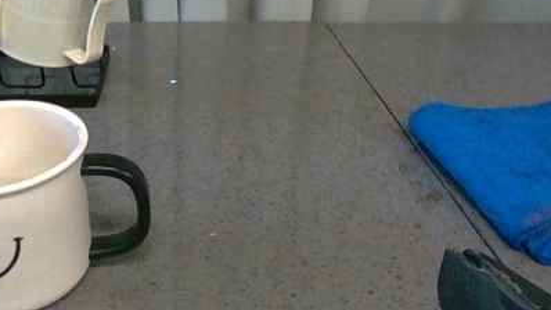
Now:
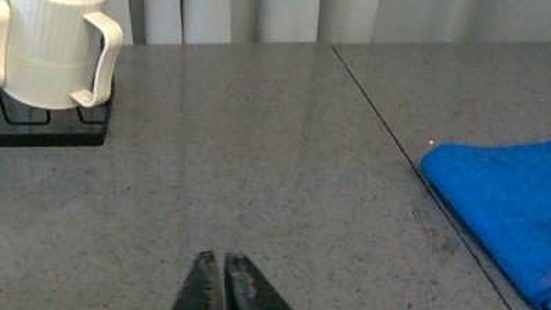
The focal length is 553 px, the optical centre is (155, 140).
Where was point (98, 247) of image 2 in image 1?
[87, 193]
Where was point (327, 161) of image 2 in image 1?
[316, 122]
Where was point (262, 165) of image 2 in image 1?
[252, 125]
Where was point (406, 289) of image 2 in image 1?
[389, 232]
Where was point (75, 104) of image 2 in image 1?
[69, 62]
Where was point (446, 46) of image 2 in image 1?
[439, 25]
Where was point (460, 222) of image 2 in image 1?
[445, 175]
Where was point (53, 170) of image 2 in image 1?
hidden
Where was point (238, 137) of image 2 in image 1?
[230, 101]
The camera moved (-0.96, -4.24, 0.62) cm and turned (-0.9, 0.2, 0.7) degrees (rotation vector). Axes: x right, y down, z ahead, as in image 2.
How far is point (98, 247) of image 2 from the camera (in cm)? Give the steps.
In image 1: (87, 193)
Lens distortion: small
Without the rotation = (87, 193) rotated by (0.9, -0.2, -0.7) degrees = (86, 185)
Shift in y = 185 - 247 = -62 px
Pixels from centre = 185 - 140 = 45 px
Depth = (focal length * move down - pixels from centre * move ahead) / shift = (553 * (-4.24) - 45 * 0.62) / (-62) = (-2344.72 - 27.9) / (-62) = -2372.62 / (-62) = 38.3 cm
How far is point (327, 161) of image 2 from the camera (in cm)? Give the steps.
In image 1: (316, 122)
Lens distortion: small
Without the rotation = (316, 122) rotated by (0.9, -0.2, -0.7) degrees = (314, 111)
Shift in y = 111 - 161 = -50 px
Pixels from centre = 111 - 140 = -29 px
Depth = (focal length * move down - pixels from centre * move ahead) / shift = (553 * (-4.24) - (-29) * 0.62) / (-50) = (-2344.72 - (-17.98)) / (-50) = -2326.74 / (-50) = 46.5 cm
